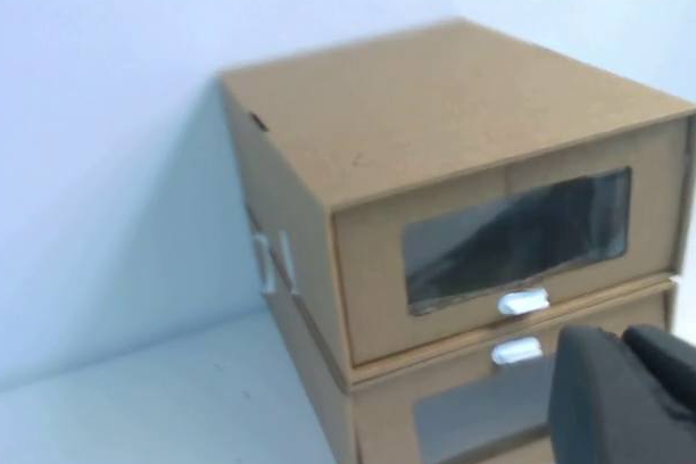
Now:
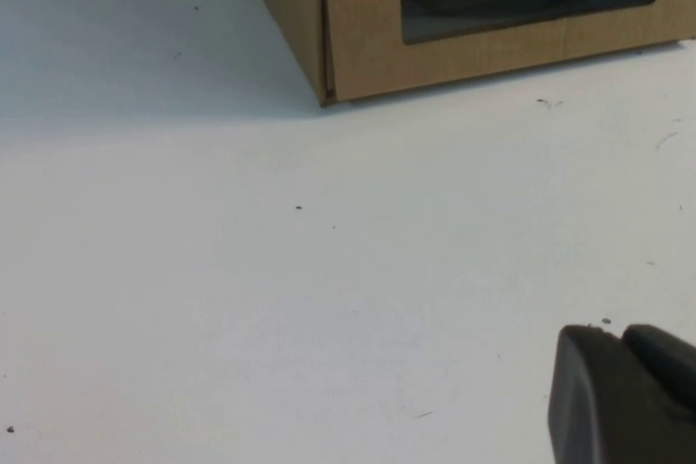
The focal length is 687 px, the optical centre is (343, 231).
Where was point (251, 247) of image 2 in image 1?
out of view
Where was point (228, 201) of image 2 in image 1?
out of view
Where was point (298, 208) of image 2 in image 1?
out of view
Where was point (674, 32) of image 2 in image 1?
hidden
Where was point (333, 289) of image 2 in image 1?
out of view
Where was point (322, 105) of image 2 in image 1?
out of view
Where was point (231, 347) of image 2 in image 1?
out of view
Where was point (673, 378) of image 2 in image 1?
on the gripper
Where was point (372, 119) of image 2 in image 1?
out of view
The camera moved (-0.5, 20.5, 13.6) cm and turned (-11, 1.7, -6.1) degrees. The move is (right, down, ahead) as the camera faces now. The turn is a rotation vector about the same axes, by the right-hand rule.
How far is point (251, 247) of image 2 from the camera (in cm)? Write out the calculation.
Same point in image 1: out of view, so can't triangulate
Depth ~ 33.3 cm
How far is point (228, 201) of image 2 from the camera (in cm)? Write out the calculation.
Same point in image 1: out of view, so can't triangulate
Depth ~ 36.2 cm
